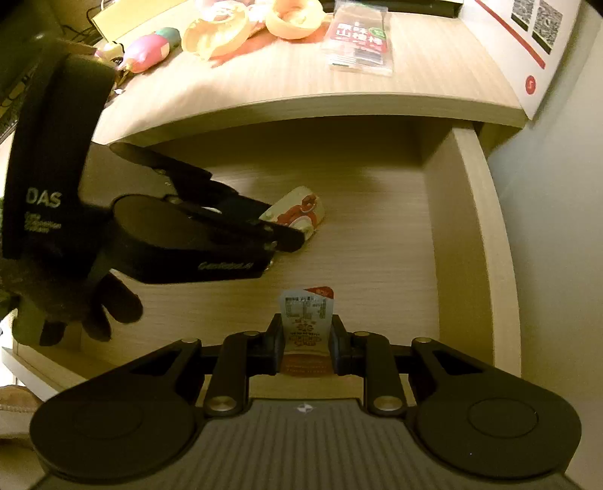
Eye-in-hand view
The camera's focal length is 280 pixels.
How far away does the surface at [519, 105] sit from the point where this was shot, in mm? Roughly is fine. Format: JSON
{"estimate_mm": 126}
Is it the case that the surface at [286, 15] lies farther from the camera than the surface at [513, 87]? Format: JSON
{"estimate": true}
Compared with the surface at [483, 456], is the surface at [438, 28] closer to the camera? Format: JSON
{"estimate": false}
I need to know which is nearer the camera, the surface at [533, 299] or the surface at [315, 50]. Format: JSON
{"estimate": "surface at [533, 299]"}
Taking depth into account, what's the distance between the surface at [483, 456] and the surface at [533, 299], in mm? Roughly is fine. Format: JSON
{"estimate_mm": 160}
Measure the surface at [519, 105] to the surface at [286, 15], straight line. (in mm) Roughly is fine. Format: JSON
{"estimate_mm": 192}
